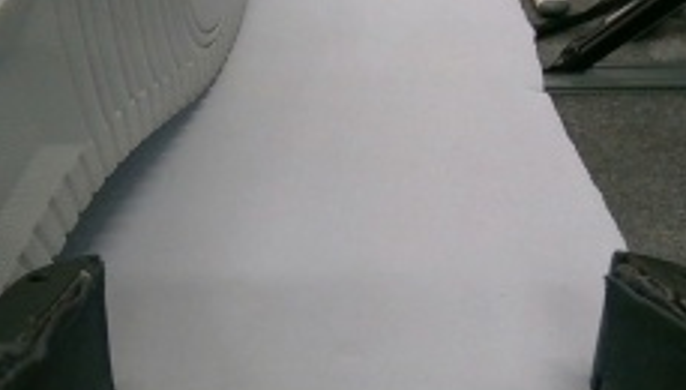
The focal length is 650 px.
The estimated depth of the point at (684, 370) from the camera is 0.08 metres.
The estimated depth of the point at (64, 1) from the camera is 0.10 metres.
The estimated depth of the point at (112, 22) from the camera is 0.12 metres.
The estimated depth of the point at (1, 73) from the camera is 0.09 metres.
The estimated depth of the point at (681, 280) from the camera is 0.09 metres.
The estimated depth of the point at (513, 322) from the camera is 0.12 metres.
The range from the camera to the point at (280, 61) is 0.18 metres.
